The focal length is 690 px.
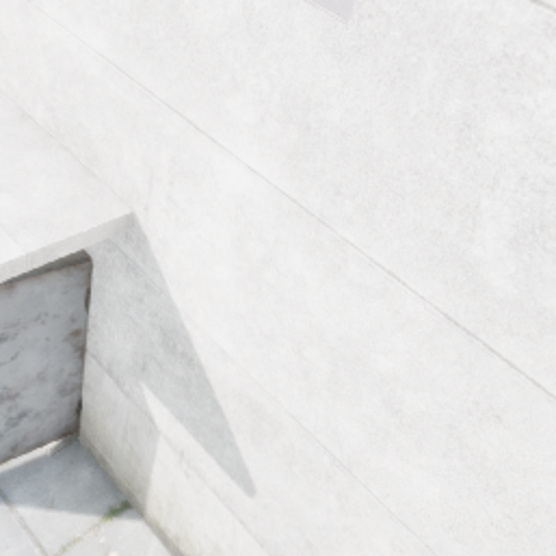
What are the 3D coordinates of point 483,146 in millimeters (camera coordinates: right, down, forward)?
(792, -518, 2622)

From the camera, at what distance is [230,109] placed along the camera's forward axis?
11.5 feet

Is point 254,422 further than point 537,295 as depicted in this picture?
Yes

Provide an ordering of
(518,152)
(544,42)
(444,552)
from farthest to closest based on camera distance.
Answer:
1. (444,552)
2. (518,152)
3. (544,42)

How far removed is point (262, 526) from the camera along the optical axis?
194 inches

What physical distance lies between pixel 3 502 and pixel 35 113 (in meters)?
3.36

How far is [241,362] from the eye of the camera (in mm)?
4351

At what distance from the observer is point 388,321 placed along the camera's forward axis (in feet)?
11.0

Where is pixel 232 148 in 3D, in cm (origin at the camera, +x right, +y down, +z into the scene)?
(-24, -71, 363)

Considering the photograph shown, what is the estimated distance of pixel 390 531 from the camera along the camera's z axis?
156 inches

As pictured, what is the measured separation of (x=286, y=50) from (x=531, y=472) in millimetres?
2151

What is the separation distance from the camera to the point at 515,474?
3185 mm

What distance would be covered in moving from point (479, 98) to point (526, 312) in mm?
877

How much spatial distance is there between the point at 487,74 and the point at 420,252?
853 mm

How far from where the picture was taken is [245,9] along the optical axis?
3172 mm

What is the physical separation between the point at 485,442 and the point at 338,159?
144 centimetres

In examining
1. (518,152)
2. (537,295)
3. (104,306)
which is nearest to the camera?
(518,152)

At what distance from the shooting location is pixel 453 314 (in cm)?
306

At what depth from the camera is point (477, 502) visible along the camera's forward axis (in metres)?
3.42

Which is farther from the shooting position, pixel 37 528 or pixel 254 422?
pixel 37 528

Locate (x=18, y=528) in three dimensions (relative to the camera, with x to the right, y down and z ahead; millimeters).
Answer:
(-2153, 2035, 6055)

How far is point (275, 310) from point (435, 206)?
1.31m
